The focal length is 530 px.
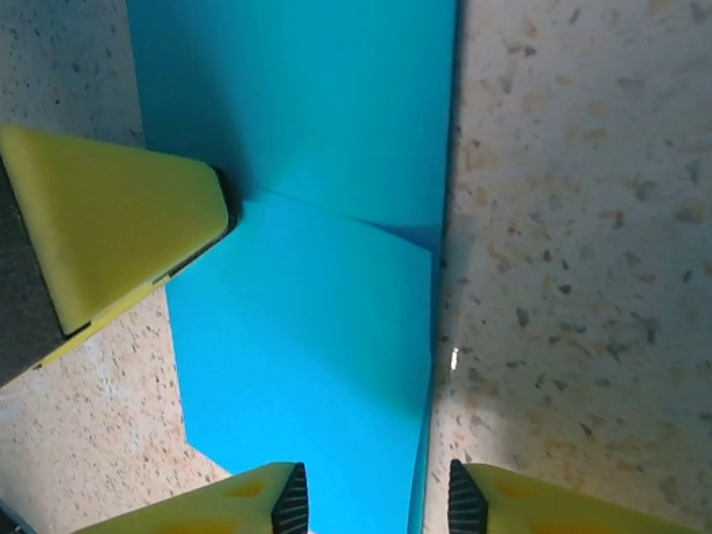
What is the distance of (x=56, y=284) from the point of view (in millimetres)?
88

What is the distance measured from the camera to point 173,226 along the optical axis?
104mm

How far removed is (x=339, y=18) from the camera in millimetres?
94

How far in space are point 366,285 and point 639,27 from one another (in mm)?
62

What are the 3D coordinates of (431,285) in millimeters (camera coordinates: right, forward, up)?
(14, 97, -4)

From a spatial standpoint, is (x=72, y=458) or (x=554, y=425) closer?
(x=554, y=425)

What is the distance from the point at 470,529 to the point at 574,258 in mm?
43

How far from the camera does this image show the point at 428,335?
3.92 inches

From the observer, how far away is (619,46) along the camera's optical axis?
6.8 cm

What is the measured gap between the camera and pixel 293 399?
13.2cm

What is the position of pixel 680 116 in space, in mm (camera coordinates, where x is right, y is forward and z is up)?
(41, 65, 19)

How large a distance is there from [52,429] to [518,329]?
286 mm

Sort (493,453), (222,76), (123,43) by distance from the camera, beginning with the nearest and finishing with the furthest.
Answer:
1. (493,453)
2. (222,76)
3. (123,43)

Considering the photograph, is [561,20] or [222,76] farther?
[222,76]

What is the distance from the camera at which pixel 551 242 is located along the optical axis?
80 mm

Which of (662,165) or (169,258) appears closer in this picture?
(662,165)

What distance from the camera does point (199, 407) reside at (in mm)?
165

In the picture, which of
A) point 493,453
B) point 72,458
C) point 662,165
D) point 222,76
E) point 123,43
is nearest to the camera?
point 662,165

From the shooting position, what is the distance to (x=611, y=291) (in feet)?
0.25

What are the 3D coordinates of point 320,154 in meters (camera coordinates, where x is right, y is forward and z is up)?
(-0.007, 0.105, 0.022)

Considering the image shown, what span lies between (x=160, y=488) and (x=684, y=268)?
0.21 m

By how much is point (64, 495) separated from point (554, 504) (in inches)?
12.88

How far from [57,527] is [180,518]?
0.35m
